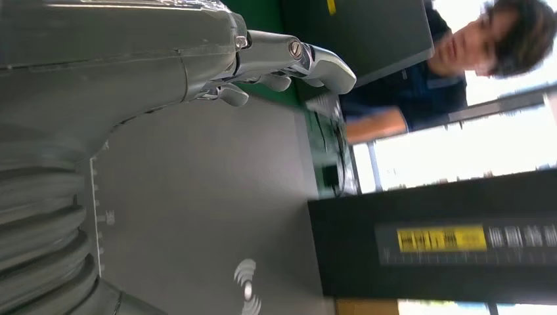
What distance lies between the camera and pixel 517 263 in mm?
316

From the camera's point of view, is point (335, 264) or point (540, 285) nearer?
point (540, 285)

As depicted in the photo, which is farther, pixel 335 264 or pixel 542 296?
pixel 335 264

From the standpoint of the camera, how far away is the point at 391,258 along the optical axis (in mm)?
381

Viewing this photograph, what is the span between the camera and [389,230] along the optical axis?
0.381 meters

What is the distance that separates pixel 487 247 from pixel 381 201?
12.8cm

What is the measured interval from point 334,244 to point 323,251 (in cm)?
2.4

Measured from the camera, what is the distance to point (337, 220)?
421 millimetres

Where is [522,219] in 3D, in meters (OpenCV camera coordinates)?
(0.272, 0.067, 0.313)

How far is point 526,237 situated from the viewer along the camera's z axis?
31.2 cm

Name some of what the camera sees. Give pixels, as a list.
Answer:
- platform (196,197)

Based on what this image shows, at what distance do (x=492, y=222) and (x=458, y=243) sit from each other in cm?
4.5

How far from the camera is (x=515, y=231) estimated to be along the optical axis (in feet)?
1.037

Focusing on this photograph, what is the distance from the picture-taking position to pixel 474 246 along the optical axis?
1.097ft

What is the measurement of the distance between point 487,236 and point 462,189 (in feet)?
0.195

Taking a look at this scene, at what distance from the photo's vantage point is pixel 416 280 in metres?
0.365

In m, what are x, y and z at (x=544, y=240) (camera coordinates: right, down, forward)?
(0.288, 0.088, 0.305)
